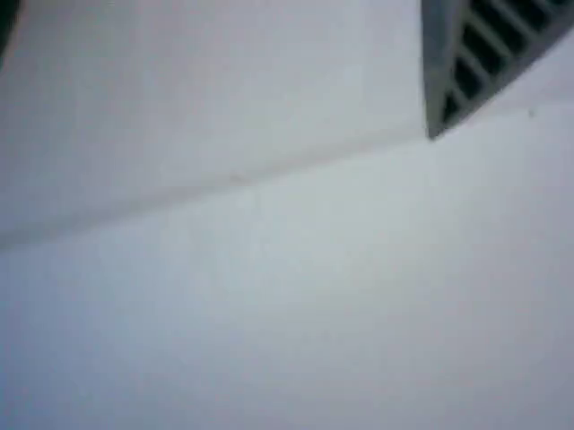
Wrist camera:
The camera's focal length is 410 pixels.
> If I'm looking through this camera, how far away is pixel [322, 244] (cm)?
approx. 18.9 centimetres
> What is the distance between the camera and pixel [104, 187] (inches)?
approx. 6.4 inches
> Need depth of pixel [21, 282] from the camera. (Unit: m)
approx. 0.169 metres
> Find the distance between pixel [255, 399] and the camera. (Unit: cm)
approx. 21.0 centimetres
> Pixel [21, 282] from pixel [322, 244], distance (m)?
approx. 0.129 metres
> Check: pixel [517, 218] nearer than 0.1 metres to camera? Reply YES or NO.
NO
